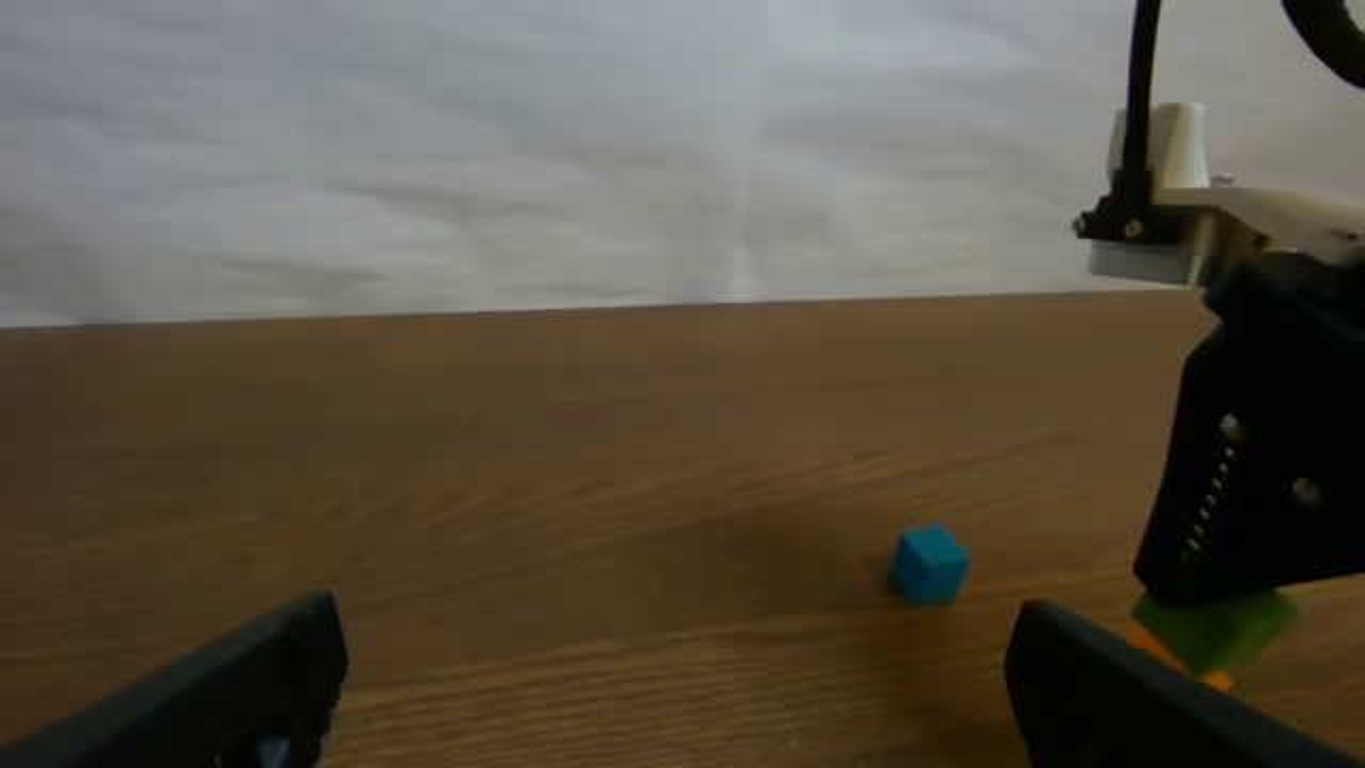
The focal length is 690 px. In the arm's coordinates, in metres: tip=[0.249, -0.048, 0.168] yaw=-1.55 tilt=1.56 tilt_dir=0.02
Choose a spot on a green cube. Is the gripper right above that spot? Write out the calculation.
Green cube: pixel (1223, 626)
Spot straight below the gripper: below the picture
Gap right in the picture: about 0.168 m
Gap up in the picture: about 0.091 m
Picture right, in the arm's axes = (cos(yaw), sin(yaw)) = (cos(-1.55), sin(-1.55)) = (0.021, -1.000)
Picture up, in the arm's axes = (-sin(yaw), cos(yaw)) = (1.000, 0.021)
Move = gap right * picture right + gap up * picture up = 0.168 * (0.021, -1.000) + 0.091 * (1.000, 0.021) = (0.095, -0.166) m
Goal = tip + move = (0.249, -0.048) + (0.095, -0.166) = (0.344, -0.214) m
Distance to move = sqrt(0.095^2 + (-0.166)^2) = 0.191 m
Lined up (within 0.02 m)? 0.191 >= 0.02, so no
